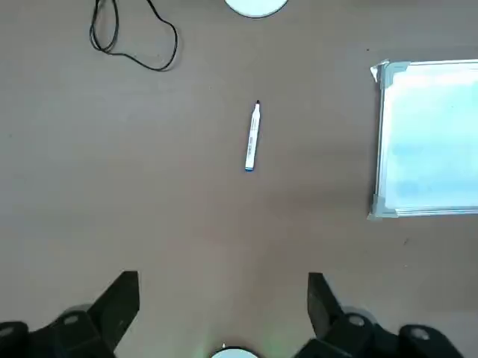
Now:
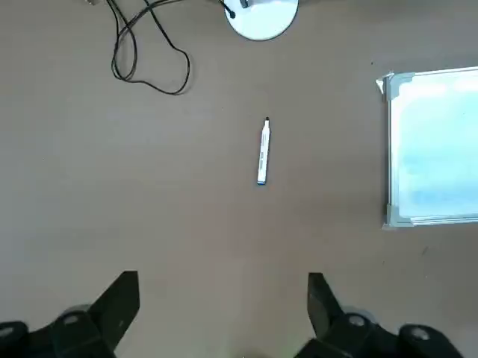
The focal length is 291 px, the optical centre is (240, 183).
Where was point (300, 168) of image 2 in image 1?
[289, 156]
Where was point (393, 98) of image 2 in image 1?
[386, 87]
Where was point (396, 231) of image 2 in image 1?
[381, 222]
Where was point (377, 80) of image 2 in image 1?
[371, 68]
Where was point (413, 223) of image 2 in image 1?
[397, 214]
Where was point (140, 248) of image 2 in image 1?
[119, 234]
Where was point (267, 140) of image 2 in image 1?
[256, 125]
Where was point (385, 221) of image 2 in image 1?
[371, 211]
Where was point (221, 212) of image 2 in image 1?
[206, 198]
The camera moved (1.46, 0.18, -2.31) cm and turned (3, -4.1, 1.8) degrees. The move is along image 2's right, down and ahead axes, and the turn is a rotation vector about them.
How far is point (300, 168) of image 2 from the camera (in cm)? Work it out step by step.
Match in image 1: (289, 156)
Lens distortion: small
With the camera's turn undone = (289, 156) rotated by (-3, 4.1, -1.8) degrees = (310, 169)
Disparity in x = 310 - 300 = 10 px
Pixels from centre = 310 - 240 = 70 px
Depth = (focal length * move right - pixels from centre * move ahead) / disparity = (291 * 1.46 - 70 * (-2.31)) / 10 = (424.86 - (-161.7)) / 10 = 586.56 / 10 = 58.7 cm
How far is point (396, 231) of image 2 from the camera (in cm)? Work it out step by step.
Match in image 1: (381, 222)
Lens distortion: small
With the camera's turn undone = (381, 222) rotated by (-3, 4.1, -1.8) degrees = (410, 234)
Disparity in x = 410 - 396 = 14 px
Pixels from centre = 410 - 240 = 170 px
Depth = (focal length * move right - pixels from centre * move ahead) / disparity = (291 * 1.46 - 170 * (-2.31)) / 14 = (424.86 - (-392.7)) / 14 = 817.56 / 14 = 58.4 cm
